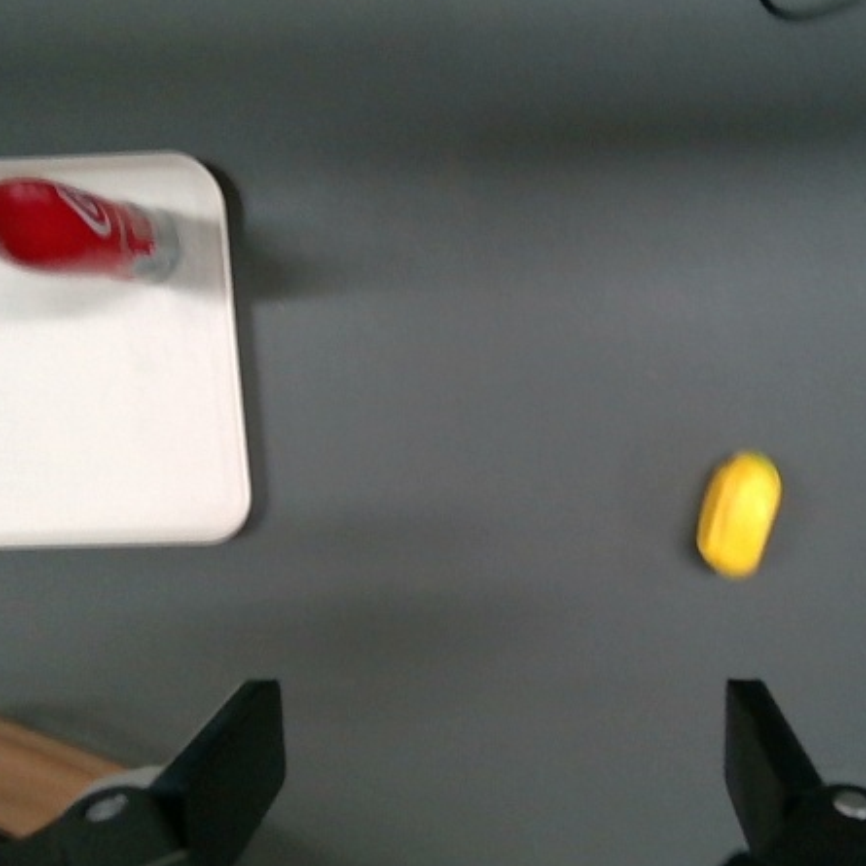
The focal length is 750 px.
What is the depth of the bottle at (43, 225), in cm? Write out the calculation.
Physical size ≈ 4.7 cm
Opposite edges: (38, 268), (50, 180)
Apparent size = √((50 − 38)² + (268 − 180)²) = 89 px
Distance = focal length × physical size ÷ apparent size = 750 × 4.7 ÷ 89 = 39.6 cm
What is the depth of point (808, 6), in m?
0.49
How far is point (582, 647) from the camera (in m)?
0.55
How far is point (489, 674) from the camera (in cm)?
55.7
